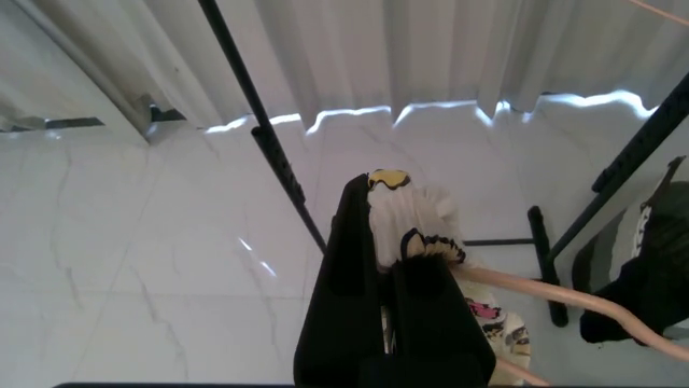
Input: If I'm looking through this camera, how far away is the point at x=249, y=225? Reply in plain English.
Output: Somewhere near 1.41 m.
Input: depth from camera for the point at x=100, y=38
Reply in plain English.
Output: The camera is 1.38 m from the point at x=100, y=38.
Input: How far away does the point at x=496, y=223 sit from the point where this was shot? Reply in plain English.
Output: Depth: 1.26 m.
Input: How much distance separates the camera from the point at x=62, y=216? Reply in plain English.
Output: Depth: 1.57 m.
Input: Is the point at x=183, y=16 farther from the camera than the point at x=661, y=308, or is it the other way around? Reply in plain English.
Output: The point at x=183, y=16 is farther.
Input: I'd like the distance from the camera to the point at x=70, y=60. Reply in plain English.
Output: Somewhere near 1.34 m.
